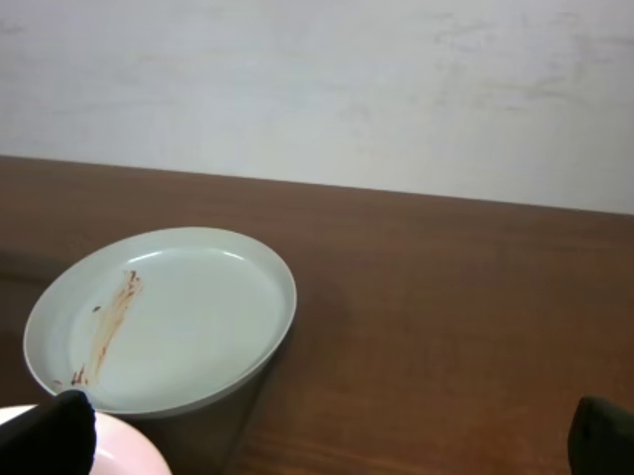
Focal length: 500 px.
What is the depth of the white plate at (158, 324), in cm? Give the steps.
True span ≈ 18.1 cm
Opposite edges: (28, 322), (290, 322)
Span in pixels = 290 - 28 = 262 px
Depth = focal length × true span / span in pixels = 500 × 18.1 / 262 = 34.5 cm
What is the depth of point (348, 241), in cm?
50.9
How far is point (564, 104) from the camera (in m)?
0.540
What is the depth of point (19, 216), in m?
0.542
